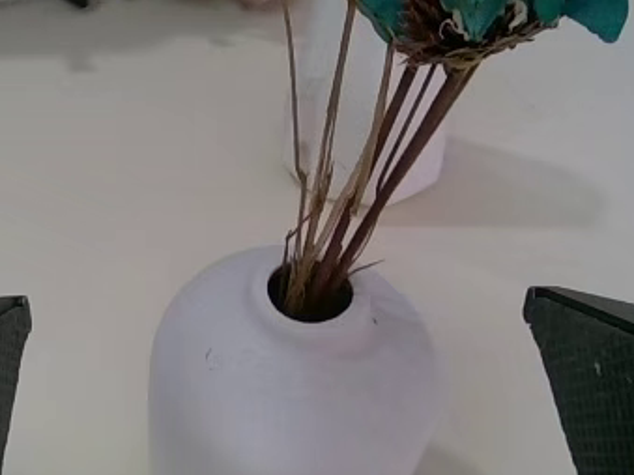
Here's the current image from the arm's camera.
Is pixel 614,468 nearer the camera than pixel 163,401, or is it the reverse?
pixel 614,468
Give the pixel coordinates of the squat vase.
294,447
